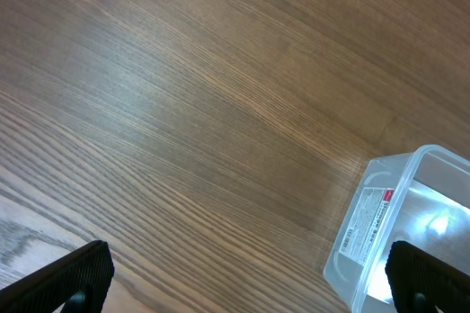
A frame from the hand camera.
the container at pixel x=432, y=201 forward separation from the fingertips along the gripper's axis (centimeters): 24
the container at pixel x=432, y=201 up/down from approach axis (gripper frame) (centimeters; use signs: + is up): -15
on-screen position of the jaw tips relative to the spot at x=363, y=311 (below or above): above
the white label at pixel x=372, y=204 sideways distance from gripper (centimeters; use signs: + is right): 13
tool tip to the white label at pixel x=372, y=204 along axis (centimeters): 18
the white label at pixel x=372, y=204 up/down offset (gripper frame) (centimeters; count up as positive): -11
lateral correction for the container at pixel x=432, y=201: right
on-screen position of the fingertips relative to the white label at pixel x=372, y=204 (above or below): below
